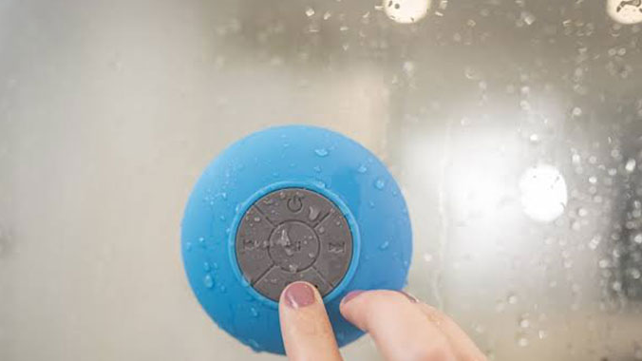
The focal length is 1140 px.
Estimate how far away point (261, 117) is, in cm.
60.4
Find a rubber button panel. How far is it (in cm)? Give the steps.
Location: (293, 242)
Opposite edges: (236, 246), (351, 237)
Size in the image = sqrt((351 - 236)^2 + (246 - 237)^2) = 115 px
True size: about 4.3 cm
Depth = focal length * true size / size in the image = 1140 * 4.3 / 115 = 42.6 cm
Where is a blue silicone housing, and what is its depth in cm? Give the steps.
Location: (286, 171)
Opposite edges: (185, 266), (396, 184)
Size in the image = sqrt((396 - 185)^2 + (266 - 184)^2) = 226 px
True size: about 8.5 cm
Depth = focal length * true size / size in the image = 1140 * 8.5 / 226 = 42.9 cm
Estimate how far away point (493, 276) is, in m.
0.59
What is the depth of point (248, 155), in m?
0.43
